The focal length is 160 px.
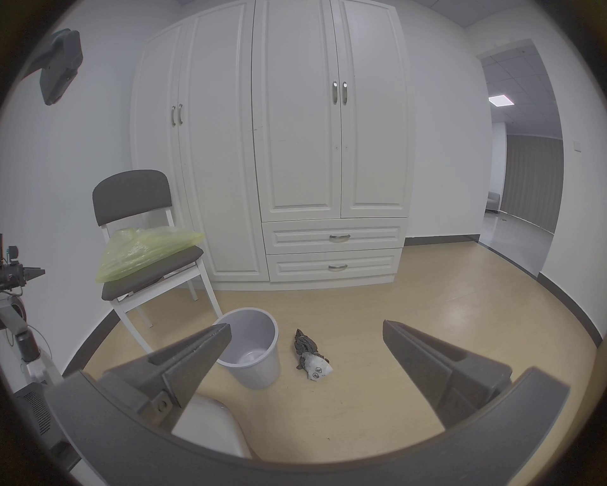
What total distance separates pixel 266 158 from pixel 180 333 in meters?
0.973

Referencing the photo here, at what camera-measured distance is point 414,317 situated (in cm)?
72.0

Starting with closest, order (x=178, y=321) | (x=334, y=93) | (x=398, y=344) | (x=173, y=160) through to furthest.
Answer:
(x=398, y=344) → (x=334, y=93) → (x=173, y=160) → (x=178, y=321)

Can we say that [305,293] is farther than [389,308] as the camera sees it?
Yes

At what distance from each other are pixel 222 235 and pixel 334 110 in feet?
2.718

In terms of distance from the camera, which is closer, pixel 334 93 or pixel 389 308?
pixel 334 93

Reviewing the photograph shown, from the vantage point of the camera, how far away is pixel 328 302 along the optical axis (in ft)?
2.920

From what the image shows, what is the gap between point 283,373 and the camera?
1.731 ft

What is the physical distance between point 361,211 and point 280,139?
520 mm

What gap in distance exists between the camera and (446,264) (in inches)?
44.91

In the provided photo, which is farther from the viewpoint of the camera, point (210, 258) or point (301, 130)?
point (210, 258)

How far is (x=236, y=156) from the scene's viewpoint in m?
0.677

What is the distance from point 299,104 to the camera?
0.593 m

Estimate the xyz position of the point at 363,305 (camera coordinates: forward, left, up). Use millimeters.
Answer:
(845, -331, -342)

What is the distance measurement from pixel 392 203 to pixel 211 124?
0.983m

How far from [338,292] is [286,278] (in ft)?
1.054

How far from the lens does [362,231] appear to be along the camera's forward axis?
0.842m

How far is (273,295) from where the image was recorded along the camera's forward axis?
37.89 inches

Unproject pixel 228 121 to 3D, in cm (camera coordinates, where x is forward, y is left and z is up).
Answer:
(60.6, 34.3, 56.2)

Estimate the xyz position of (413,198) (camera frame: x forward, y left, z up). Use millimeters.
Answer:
(1305, -1009, 407)

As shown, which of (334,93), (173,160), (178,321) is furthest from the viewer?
(178,321)

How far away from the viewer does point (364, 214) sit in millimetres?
806

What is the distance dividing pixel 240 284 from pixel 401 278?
108.3 cm
